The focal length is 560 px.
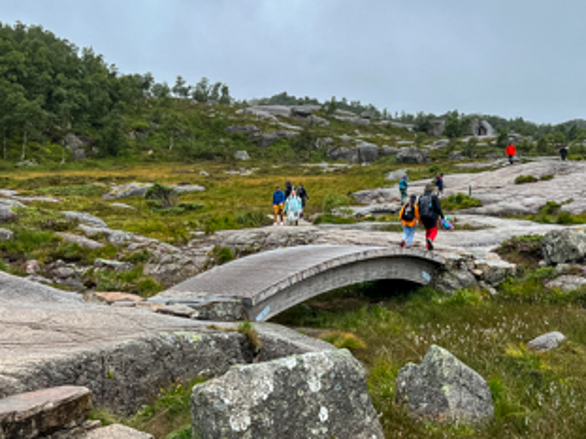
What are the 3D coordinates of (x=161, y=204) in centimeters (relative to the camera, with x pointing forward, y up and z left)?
(4788, 119, 1056)

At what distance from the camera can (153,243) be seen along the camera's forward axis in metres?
27.5

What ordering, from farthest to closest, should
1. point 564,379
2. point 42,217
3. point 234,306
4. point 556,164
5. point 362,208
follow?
1. point 556,164
2. point 362,208
3. point 42,217
4. point 234,306
5. point 564,379

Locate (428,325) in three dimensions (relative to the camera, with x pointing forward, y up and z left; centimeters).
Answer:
(1897, -365, -474)

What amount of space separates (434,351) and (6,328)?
8358 mm

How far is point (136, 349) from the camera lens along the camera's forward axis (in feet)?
36.8

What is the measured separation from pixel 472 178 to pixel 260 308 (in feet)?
173

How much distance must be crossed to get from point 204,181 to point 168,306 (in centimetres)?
6247

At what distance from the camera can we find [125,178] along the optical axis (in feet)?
260

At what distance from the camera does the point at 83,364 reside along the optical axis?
10.2 m

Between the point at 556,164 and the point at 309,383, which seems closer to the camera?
the point at 309,383

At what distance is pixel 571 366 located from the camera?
14039mm

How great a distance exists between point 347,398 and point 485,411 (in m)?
3.48

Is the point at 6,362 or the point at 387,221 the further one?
the point at 387,221

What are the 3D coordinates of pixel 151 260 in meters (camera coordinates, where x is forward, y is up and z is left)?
(24.65, -1.78, 5.82)

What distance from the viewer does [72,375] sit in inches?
391

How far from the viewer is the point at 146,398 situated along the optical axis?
11029 millimetres

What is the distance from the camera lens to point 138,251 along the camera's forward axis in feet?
84.6

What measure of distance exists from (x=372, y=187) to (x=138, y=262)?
44.5 meters

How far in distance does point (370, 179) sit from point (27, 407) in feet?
220

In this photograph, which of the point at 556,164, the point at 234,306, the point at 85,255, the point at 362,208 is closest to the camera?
the point at 234,306

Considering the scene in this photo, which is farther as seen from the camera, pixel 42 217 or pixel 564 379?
pixel 42 217

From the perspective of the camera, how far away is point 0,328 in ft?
36.0
